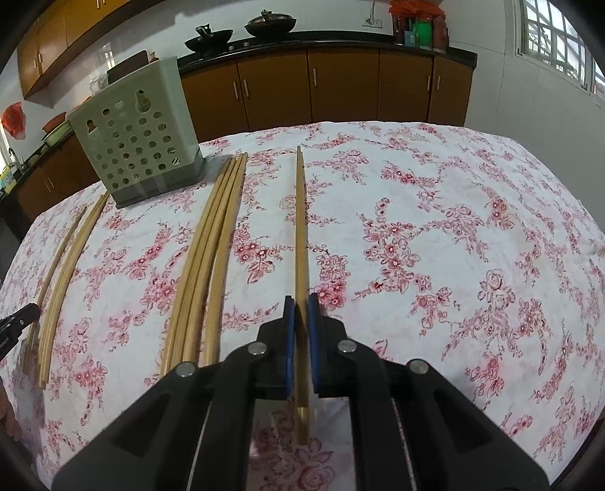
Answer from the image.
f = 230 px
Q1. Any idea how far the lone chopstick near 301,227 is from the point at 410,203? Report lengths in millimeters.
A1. 101 mm.

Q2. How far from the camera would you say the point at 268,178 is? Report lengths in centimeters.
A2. 22.6 cm.

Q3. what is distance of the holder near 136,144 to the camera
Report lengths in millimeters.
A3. 179 mm.

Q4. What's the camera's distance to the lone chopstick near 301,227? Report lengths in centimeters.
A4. 17.2 cm.

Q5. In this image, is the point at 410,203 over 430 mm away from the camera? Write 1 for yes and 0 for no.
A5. 0

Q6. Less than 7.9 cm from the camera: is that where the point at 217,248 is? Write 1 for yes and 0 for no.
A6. 0

